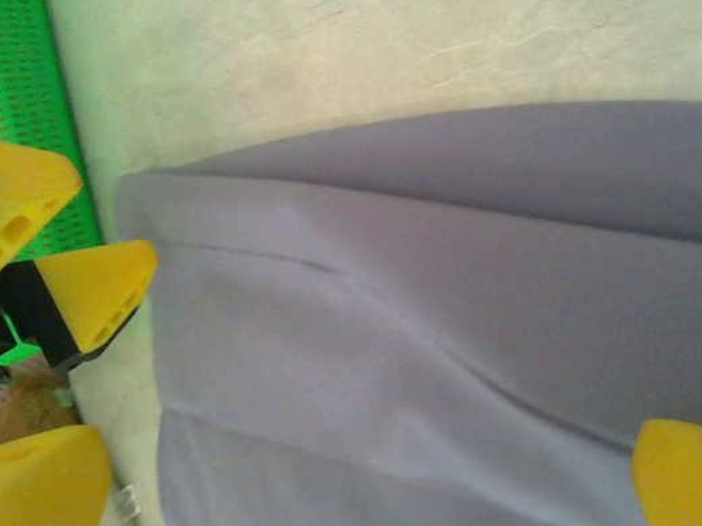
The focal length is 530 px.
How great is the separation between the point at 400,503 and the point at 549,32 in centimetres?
18.0

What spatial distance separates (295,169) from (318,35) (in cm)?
5.6

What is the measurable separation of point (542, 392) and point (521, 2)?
0.369ft

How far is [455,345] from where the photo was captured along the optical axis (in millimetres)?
175

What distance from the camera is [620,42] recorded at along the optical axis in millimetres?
127

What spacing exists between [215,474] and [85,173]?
264 millimetres

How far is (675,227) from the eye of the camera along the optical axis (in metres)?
0.125

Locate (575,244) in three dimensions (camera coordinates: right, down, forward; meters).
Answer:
(0.062, -0.005, 0.143)

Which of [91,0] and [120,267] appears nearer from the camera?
[120,267]

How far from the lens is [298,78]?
220mm

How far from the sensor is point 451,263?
17.1 cm

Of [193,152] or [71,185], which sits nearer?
[71,185]

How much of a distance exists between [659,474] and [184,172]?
272 mm

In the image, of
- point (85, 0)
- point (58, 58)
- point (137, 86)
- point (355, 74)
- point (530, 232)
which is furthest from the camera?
point (58, 58)

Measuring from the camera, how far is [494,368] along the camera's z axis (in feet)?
0.546

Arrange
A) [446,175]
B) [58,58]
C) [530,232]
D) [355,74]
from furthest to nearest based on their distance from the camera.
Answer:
1. [58,58]
2. [355,74]
3. [446,175]
4. [530,232]

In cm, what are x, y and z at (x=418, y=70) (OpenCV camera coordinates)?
(2.2, -6.4, 17.3)

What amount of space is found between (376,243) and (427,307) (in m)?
0.030

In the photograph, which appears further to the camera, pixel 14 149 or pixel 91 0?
pixel 91 0

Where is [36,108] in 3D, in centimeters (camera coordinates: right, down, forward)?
(-24.3, -12.0, 40.6)

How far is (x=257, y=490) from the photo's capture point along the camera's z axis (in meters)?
0.293

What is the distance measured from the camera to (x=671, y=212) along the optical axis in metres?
0.125

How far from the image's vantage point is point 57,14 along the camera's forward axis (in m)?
0.431
